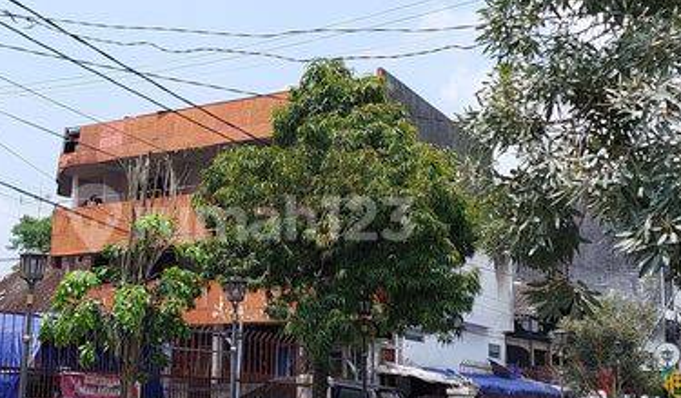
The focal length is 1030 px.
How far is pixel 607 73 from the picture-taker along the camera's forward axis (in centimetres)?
723

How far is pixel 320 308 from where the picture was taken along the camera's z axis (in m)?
14.8

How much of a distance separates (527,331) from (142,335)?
31537 mm

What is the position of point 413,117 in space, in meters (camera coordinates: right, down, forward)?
(2.16, -2.46, 31.35)

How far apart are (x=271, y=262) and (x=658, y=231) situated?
976cm

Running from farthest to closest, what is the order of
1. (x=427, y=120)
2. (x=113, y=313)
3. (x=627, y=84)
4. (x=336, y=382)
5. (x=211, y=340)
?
(x=427, y=120) > (x=336, y=382) > (x=211, y=340) > (x=113, y=313) > (x=627, y=84)

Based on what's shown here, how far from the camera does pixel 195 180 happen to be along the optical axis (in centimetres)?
3309

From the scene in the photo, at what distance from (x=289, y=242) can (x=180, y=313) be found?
2.94 metres

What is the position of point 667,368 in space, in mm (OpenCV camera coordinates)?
(11774, 6134, 38393)

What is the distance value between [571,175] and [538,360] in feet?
126

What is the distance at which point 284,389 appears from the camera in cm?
2005

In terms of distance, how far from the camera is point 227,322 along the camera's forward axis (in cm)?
2830

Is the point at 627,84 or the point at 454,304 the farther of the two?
the point at 454,304

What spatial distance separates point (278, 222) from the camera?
1500 centimetres

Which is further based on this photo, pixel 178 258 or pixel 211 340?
pixel 211 340

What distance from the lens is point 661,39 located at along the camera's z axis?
271 inches

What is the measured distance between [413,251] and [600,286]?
38.0 m

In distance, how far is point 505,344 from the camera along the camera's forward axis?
4003 cm

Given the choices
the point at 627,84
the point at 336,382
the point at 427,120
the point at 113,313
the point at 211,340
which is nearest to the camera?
the point at 627,84

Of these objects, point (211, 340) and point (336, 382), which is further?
point (336, 382)

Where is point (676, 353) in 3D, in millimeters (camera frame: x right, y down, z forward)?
(11460, 5311, 36399)

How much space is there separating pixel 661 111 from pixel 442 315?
9.72m

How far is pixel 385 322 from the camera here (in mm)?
15531
